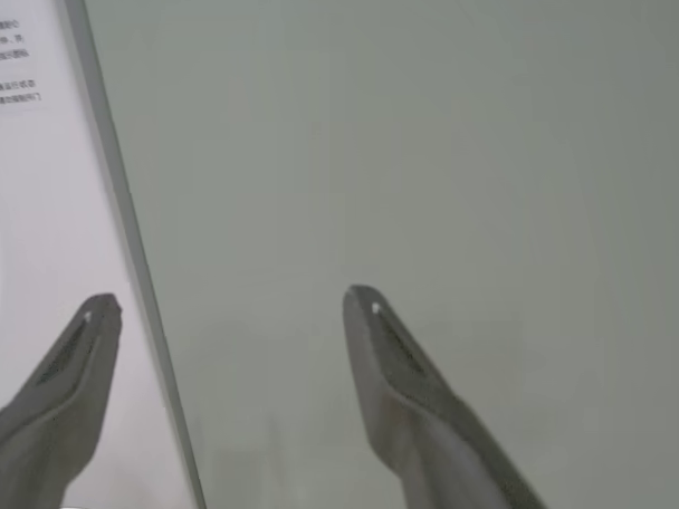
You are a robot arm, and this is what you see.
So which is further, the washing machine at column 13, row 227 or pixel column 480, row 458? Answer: The washing machine at column 13, row 227 is farther.
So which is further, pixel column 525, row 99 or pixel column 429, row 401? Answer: Pixel column 525, row 99 is farther.
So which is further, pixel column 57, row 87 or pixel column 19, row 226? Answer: Pixel column 19, row 226 is farther.
